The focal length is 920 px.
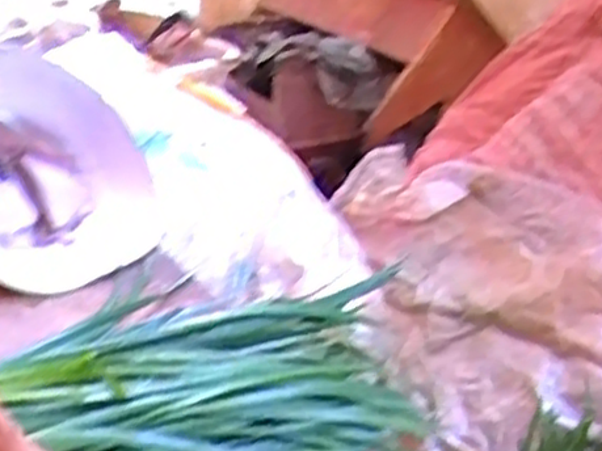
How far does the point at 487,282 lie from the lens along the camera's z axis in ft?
4.387

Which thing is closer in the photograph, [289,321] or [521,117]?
[289,321]

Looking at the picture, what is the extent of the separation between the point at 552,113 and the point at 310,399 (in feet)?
3.513

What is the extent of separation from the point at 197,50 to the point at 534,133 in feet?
2.974

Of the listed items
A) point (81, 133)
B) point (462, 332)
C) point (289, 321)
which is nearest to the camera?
point (289, 321)

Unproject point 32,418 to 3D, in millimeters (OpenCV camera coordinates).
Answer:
(-172, 124, 589)

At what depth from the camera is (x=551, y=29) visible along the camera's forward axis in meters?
1.824

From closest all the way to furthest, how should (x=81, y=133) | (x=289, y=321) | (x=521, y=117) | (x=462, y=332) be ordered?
(x=289, y=321) < (x=81, y=133) < (x=462, y=332) < (x=521, y=117)

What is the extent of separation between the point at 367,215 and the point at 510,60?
52.8cm

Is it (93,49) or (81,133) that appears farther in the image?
(93,49)

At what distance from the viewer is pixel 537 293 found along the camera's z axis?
1323 mm

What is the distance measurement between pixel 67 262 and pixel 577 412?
650 mm

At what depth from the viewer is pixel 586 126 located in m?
1.683

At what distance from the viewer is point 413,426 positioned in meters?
0.759

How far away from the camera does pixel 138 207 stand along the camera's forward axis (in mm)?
1074

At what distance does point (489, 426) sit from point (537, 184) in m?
0.452

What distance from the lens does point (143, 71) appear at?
4.398ft

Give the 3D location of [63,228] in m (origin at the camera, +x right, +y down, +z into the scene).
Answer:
(-0.258, 0.004, 1.002)

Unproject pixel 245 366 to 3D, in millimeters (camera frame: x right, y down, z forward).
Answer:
(-43, 111, 724)

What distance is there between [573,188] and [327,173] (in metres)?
0.882

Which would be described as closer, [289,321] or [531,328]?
[289,321]

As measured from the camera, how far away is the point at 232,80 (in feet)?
7.029

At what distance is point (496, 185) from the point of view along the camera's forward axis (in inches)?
57.18
